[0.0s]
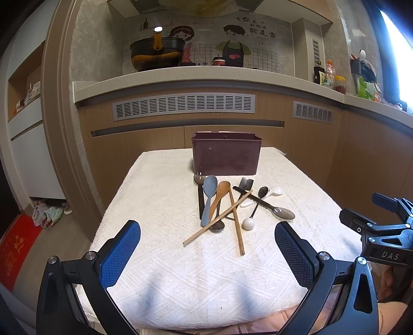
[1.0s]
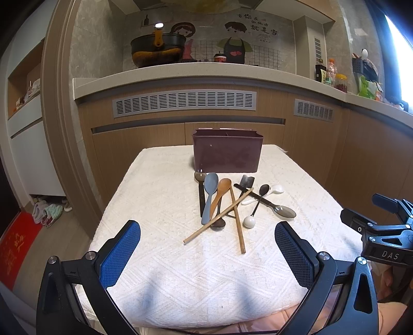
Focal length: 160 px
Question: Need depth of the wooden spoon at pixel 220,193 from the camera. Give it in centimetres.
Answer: 34.9

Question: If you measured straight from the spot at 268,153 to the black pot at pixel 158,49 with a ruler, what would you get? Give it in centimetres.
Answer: 69.9

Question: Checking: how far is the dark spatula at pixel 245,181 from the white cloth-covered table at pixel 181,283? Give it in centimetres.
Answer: 28.0

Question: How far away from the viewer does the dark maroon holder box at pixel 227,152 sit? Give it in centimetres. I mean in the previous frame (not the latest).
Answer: 40.9

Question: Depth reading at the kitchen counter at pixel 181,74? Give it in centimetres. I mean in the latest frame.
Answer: 49.2

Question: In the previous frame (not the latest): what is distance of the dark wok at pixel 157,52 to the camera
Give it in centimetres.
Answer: 57.0

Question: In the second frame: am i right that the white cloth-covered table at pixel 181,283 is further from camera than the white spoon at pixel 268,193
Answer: no

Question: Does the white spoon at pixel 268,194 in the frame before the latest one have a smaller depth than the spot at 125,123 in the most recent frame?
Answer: yes

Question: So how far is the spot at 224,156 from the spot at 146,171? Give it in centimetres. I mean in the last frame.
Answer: 23.3

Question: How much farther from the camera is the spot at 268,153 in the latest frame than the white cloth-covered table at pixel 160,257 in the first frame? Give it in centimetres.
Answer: 35.3

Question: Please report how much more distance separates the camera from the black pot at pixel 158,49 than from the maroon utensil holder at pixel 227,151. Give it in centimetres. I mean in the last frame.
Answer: 15.0

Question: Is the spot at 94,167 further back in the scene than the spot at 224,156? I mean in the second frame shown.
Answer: yes

